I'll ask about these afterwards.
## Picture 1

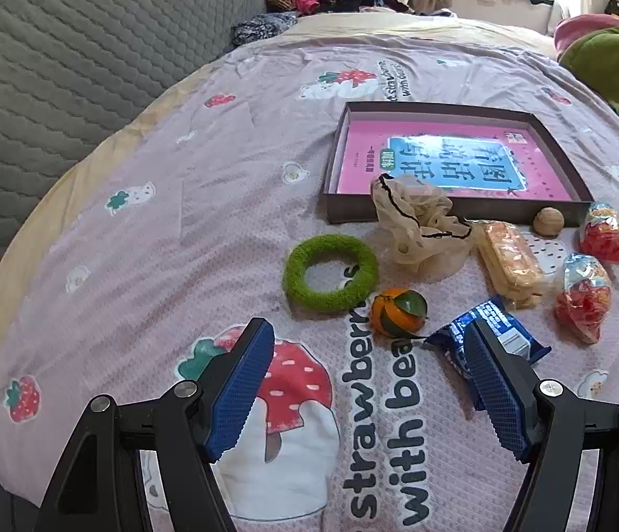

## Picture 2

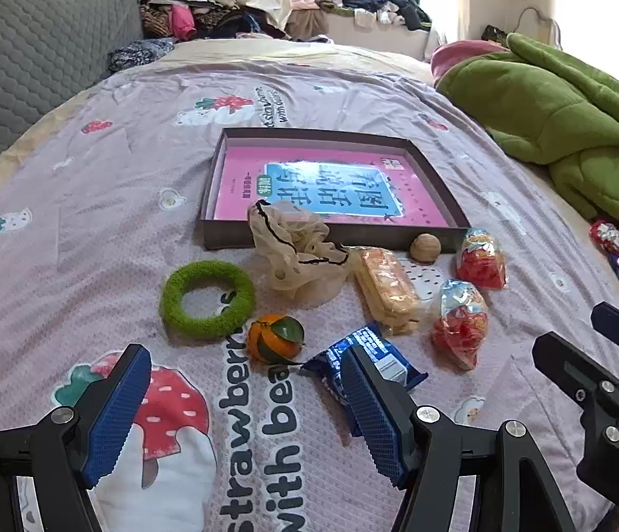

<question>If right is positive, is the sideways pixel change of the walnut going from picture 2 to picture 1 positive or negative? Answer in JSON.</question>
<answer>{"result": "positive"}</answer>
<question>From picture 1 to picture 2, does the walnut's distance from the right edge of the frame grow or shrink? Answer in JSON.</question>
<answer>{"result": "grow"}</answer>
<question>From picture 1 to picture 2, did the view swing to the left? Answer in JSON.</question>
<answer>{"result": "no"}</answer>
